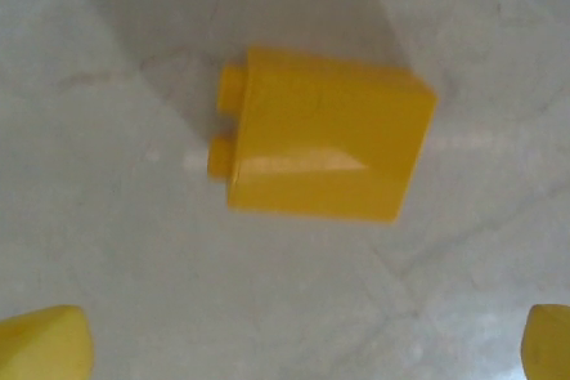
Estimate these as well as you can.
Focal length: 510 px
- gripper advance to level with the yellow brick at pixel x=317, y=133 (cm): 2.3
- pre-approach gripper alignment for the yellow brick at pixel x=317, y=133 (cm; count left and down as positive): [-0.2, -2.9]
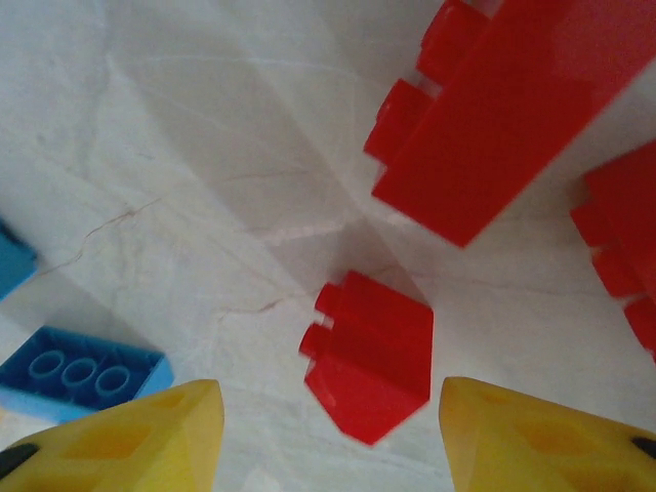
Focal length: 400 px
- gripper advance to level with the small red brick at pixel x=369, y=355 (cm): 1.1
- pre-approach gripper alignment for the small red brick at pixel x=369, y=355 (cm; positive means left and down): [-1.0, -0.4]
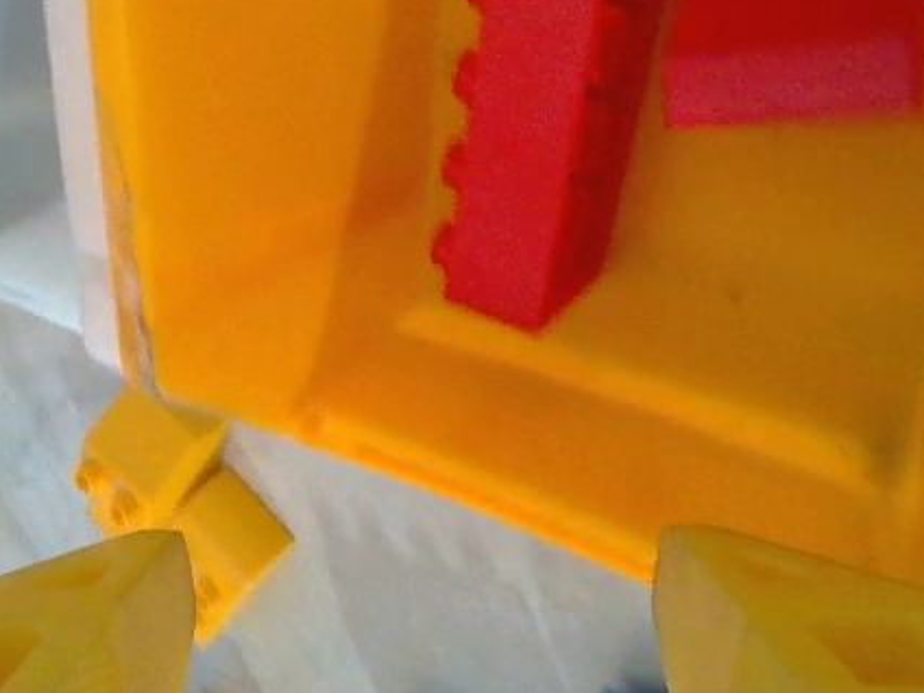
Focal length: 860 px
- gripper advance to level with the yellow-orange container at pixel x=266, y=51 (cm): 6.0
- pre-approach gripper alignment for the yellow-orange container at pixel x=266, y=51 (cm; positive means left and down): [+2.3, -4.2]
